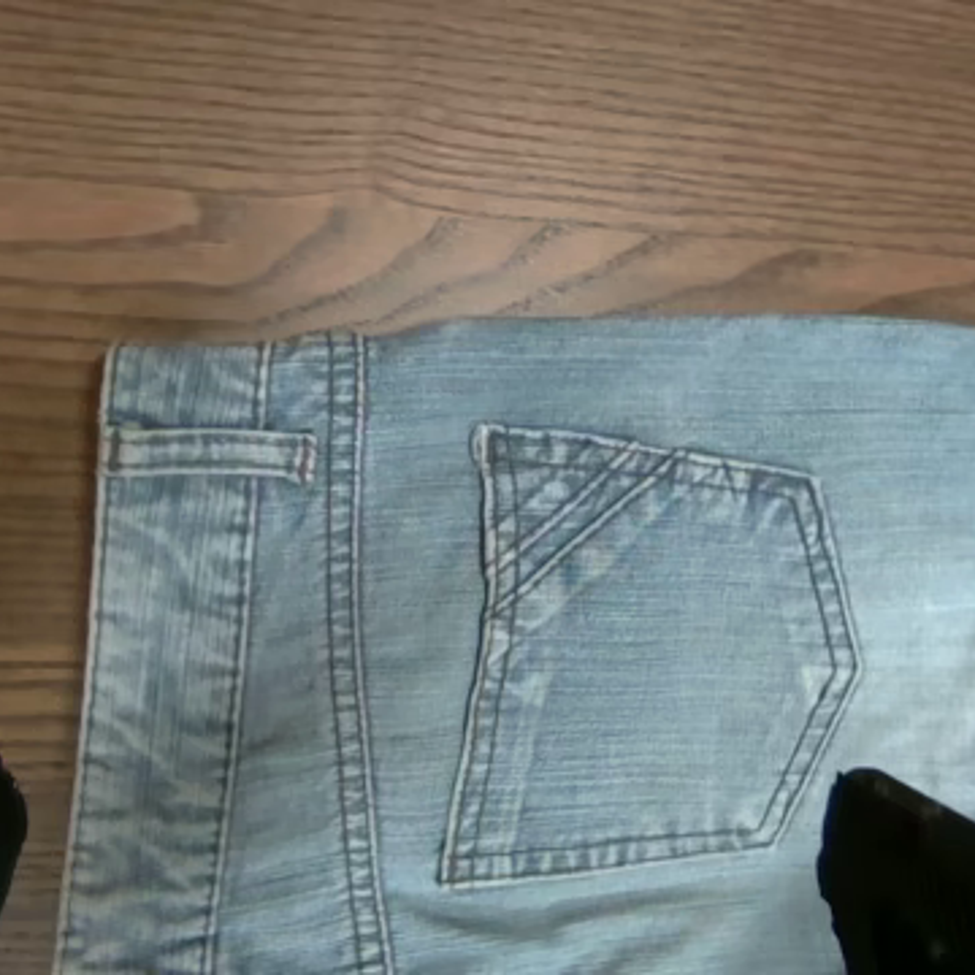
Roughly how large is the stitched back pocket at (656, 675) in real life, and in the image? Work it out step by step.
True span ≈ 12.7 cm
Edges: (642, 863), (673, 450)
Span in the image = √((673 - 642)² + (863 - 450)²) = 414 px
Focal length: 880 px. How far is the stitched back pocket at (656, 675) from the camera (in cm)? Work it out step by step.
Distance from the camera = focal length · true span / span in the image = 880 · 12.7 / 414 = 27.0 cm
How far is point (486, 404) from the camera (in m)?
0.25
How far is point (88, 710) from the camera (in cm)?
23.7
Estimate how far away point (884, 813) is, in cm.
8.4
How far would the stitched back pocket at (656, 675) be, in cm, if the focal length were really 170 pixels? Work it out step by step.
Distance from the camera = focal length · true span / span in the image = 170 · 12.7 / 414 = 5.2 cm
